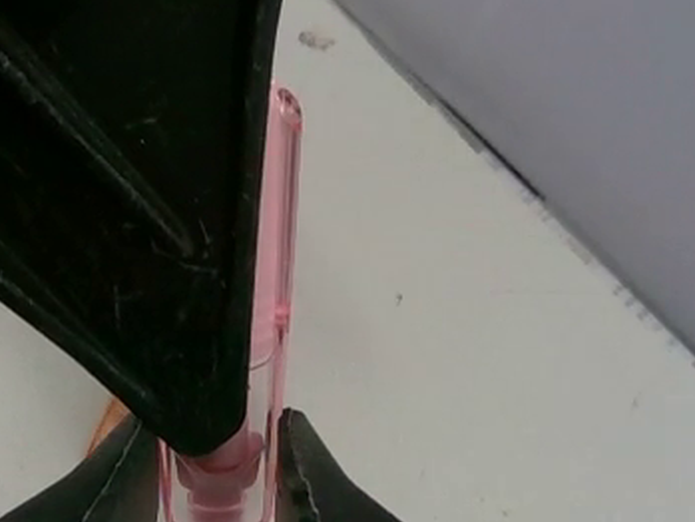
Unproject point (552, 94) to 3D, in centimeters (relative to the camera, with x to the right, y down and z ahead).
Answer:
(15.8, -12.8, 64.8)

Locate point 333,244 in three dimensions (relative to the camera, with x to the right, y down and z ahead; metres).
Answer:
(-0.010, -0.011, 0.531)

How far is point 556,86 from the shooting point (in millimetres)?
644

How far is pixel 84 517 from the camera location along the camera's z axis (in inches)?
3.42

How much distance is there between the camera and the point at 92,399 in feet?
1.287

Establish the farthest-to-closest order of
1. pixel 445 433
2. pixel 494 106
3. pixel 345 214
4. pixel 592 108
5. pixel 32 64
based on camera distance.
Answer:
pixel 494 106 > pixel 592 108 > pixel 345 214 > pixel 445 433 > pixel 32 64

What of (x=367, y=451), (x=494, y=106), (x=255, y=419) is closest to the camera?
(x=255, y=419)

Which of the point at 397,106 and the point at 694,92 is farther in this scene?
the point at 397,106

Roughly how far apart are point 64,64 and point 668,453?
507 millimetres

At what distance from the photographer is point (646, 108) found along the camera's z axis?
0.599 m

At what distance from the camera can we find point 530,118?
2.195ft

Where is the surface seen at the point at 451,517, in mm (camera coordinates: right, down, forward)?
(57, 141, 429)

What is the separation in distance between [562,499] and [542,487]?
0.013 meters

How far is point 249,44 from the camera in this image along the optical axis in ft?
0.347

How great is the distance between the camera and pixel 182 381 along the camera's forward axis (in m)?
0.118

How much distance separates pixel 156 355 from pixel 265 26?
0.049 meters

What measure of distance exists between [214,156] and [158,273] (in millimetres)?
19

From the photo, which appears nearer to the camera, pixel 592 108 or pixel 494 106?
pixel 592 108

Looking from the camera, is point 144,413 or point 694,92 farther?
point 694,92

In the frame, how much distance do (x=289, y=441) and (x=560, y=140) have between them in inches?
22.57

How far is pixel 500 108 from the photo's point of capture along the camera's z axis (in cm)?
68.6

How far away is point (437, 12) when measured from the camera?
2.305 feet

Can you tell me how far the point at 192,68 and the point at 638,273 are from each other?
0.587 meters
